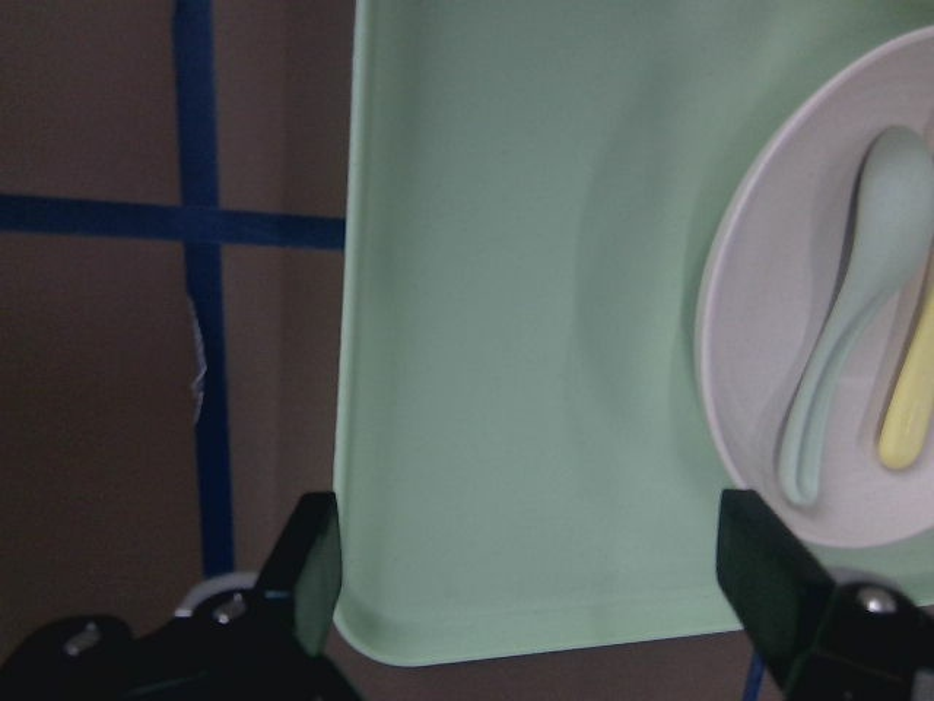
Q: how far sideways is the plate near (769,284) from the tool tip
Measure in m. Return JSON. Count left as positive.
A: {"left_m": -0.092}
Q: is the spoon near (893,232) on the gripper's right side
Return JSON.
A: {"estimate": true}
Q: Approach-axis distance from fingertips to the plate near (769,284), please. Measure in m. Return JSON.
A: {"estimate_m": 0.103}
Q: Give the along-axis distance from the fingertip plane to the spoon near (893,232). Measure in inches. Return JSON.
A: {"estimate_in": 3.9}
